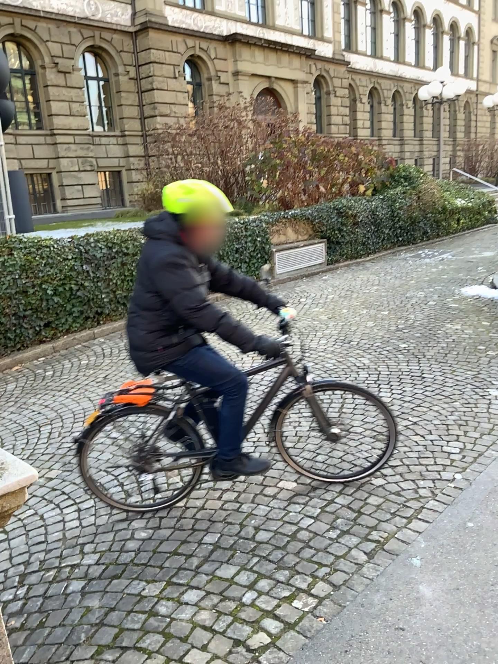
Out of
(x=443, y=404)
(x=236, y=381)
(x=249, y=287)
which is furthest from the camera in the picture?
(x=443, y=404)

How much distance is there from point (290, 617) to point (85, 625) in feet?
2.81

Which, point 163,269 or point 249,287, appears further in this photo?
point 249,287

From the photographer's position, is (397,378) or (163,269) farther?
(397,378)

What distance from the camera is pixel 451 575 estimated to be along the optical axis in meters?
2.38

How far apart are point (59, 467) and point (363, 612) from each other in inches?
100

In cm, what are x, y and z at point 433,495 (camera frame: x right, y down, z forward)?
(102, 94, 304)

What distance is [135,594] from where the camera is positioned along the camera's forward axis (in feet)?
8.05

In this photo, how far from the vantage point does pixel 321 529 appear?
2.79m

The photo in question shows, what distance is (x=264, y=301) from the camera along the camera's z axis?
9.94ft

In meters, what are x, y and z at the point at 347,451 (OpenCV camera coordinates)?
(0.66, 0.84, 3.65)

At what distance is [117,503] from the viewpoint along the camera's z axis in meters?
3.25

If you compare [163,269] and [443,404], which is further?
[443,404]

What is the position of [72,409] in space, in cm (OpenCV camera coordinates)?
(-156, 76, 490)

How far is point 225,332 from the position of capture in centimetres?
257

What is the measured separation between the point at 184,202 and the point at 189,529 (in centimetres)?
170

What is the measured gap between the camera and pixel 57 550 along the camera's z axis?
2.90 metres

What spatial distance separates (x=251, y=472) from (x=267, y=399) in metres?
0.39

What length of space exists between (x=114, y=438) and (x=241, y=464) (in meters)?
1.40

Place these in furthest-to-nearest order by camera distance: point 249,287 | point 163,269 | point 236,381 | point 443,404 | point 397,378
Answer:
point 397,378 → point 443,404 → point 249,287 → point 236,381 → point 163,269

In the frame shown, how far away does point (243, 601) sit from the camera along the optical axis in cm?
231

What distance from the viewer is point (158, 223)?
252cm

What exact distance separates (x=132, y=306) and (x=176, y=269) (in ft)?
0.98
